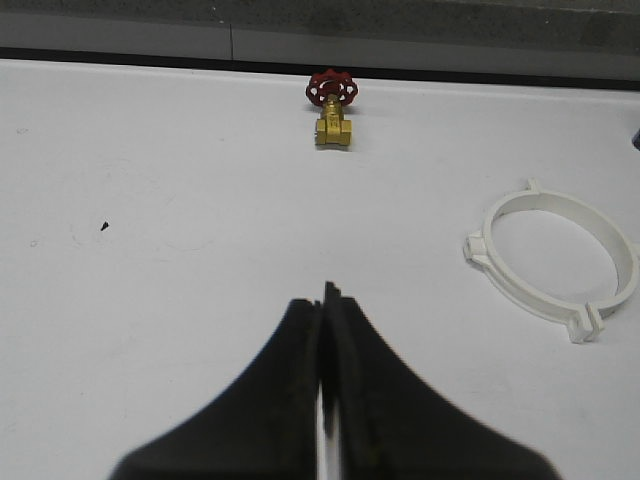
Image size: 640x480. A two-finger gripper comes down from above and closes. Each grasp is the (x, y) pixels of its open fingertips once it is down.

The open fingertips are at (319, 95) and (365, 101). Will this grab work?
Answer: No

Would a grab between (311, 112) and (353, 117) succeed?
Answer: Yes

